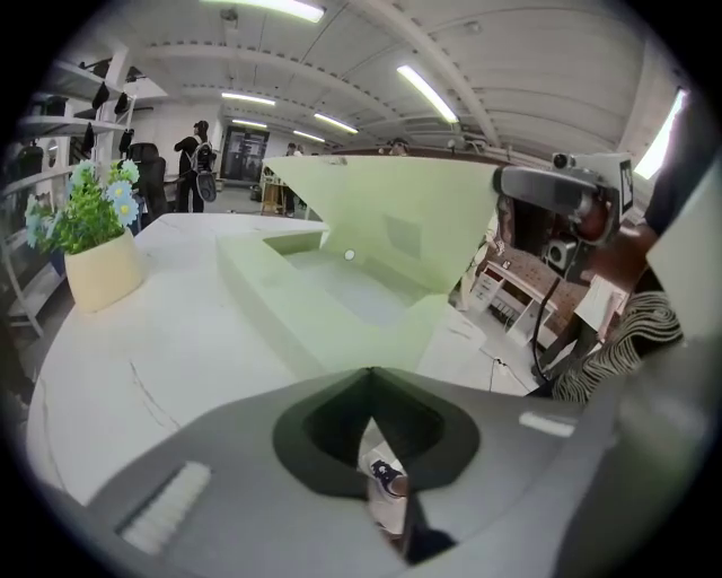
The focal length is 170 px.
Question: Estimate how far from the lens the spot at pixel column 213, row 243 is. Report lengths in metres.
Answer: 0.289 metres

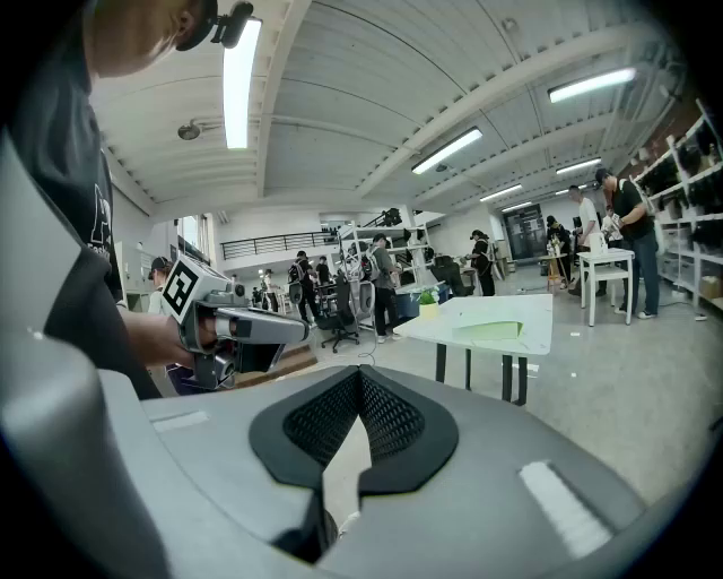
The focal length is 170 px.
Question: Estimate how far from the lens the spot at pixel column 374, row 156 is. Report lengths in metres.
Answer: 2.458 metres

